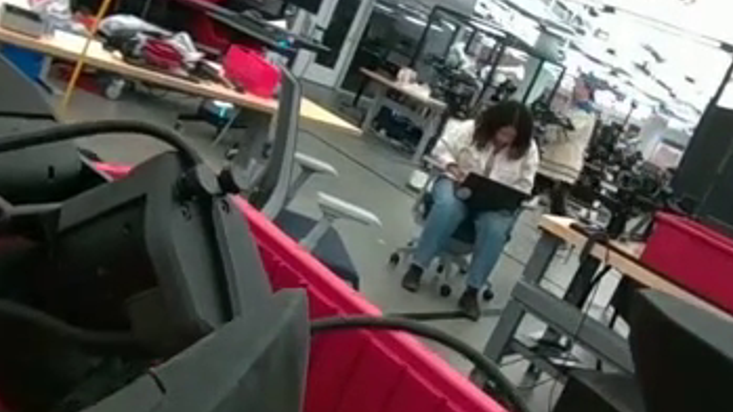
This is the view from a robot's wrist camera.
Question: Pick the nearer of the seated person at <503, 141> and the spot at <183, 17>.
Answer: Pretty sure it's the seated person at <503, 141>.

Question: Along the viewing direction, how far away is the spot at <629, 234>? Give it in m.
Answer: The spot at <629, 234> sits about 2.734m away.

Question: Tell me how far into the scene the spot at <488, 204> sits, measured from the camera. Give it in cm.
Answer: About 343.7cm from the camera.

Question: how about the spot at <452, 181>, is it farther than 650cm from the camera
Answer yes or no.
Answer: No.

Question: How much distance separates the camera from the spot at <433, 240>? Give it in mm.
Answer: Approximately 3469mm.

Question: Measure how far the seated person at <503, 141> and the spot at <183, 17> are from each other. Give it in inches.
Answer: About 85.6in, straight-line.

